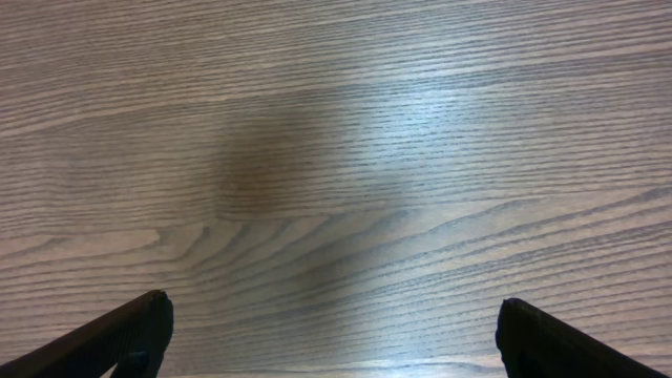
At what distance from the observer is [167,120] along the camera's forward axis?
244 mm

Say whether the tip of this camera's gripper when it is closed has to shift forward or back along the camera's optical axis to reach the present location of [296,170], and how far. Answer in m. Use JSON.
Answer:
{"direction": "forward", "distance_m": 0.151}

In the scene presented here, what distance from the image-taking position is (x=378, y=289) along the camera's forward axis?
257mm

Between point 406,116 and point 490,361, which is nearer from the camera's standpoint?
point 406,116

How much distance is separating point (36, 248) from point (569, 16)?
1.387 feet

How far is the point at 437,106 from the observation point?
237 millimetres

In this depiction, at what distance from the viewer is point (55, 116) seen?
246 mm

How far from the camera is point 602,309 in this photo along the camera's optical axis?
254 millimetres

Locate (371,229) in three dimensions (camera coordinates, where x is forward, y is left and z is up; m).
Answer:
(0.251, -0.025, -0.029)

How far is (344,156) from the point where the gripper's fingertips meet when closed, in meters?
0.159

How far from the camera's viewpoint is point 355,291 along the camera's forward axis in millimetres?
258

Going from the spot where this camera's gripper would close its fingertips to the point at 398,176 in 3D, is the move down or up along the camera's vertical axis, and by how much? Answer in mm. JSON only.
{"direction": "up", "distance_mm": 43}

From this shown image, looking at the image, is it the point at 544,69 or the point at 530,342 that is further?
the point at 544,69

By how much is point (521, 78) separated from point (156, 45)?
254 millimetres

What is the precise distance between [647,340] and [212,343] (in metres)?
0.334

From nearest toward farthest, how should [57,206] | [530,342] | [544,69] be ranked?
[530,342] → [544,69] → [57,206]

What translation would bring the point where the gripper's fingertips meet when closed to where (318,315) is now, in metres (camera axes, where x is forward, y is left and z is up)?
(0.167, 0.014, -0.063)

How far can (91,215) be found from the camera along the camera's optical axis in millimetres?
257

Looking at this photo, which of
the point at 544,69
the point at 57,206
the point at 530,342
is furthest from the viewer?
the point at 57,206

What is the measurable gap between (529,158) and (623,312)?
14.0cm

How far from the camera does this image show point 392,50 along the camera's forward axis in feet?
0.762

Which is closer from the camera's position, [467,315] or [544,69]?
[544,69]

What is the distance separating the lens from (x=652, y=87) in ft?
0.755

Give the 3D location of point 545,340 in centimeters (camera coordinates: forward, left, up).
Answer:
(7.4, -4.6, -3.3)

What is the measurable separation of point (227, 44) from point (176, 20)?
38 millimetres

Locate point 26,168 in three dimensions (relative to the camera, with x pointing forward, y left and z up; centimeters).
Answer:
(25.3, 23.3, 1.6)

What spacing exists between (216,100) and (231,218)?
0.086 m
